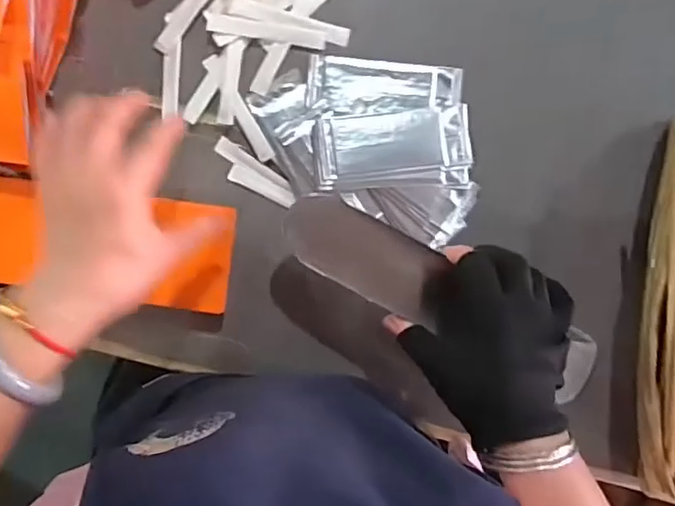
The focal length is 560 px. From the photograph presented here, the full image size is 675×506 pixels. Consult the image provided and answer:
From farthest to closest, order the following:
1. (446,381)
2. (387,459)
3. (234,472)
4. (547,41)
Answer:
1. (547,41)
2. (446,381)
3. (387,459)
4. (234,472)

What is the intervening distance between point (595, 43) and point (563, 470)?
0.336 meters

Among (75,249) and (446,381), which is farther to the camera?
(446,381)

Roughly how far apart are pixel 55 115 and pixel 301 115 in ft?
0.591

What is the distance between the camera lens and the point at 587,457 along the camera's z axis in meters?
0.517

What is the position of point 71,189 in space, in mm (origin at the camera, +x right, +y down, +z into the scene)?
(-162, -38, 330)

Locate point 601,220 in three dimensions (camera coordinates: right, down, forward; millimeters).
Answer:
(219, -26, 491)

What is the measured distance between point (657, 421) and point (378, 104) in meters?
0.335

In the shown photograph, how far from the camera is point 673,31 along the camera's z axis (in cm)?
47.9

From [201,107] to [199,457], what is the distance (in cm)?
27.2

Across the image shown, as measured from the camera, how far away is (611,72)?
0.484 metres

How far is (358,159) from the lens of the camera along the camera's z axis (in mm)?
442

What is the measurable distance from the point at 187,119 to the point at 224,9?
88 mm

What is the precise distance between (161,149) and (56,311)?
0.117 m

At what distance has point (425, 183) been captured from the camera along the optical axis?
458mm

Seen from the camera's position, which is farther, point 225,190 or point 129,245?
point 225,190

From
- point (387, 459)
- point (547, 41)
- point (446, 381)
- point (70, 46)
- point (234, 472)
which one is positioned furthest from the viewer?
point (547, 41)

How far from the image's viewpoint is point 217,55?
1.431 feet

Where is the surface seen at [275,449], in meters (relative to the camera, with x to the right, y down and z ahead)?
(-0.033, 0.103, 0.287)

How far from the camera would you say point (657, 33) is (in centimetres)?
47.9

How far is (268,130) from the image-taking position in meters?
0.444

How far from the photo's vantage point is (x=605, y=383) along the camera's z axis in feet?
1.660

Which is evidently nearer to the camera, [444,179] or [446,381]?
[446,381]
